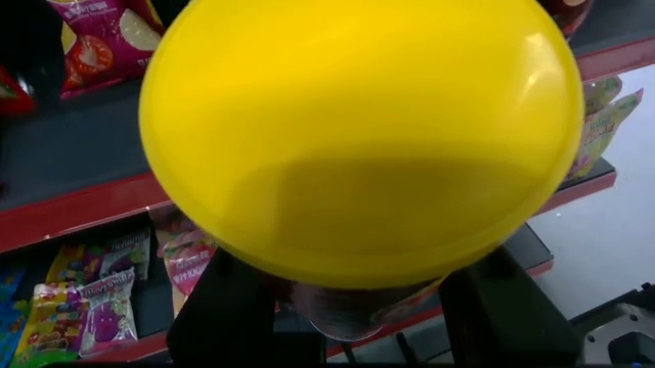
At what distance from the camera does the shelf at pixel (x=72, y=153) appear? 36.0 centimeters.
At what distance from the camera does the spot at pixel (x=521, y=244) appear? 115.5 centimeters.
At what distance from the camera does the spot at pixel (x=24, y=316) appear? 67.7 centimeters.
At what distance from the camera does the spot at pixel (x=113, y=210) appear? 33.8 centimeters.
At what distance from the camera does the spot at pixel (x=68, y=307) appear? 66.6 centimeters.
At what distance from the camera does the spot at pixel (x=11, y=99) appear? 41.3 centimeters.
